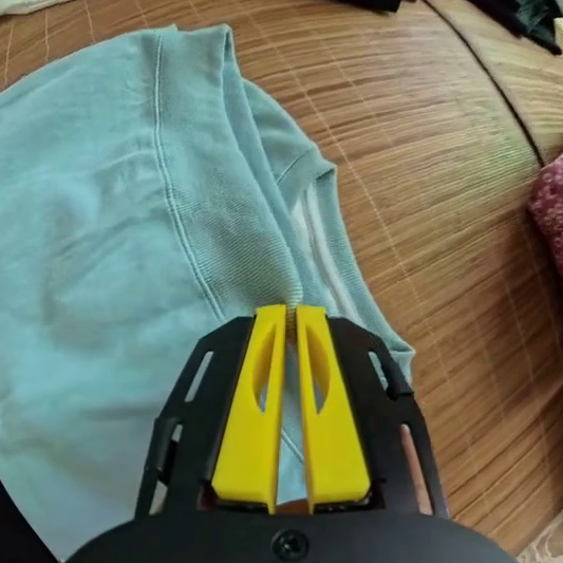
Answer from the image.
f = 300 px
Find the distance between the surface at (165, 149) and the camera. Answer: Roughly 9.3 in from the viewpoint.
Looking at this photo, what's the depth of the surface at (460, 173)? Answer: That's 11.1 in.
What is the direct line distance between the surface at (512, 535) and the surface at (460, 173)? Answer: Approximately 20.1 in.
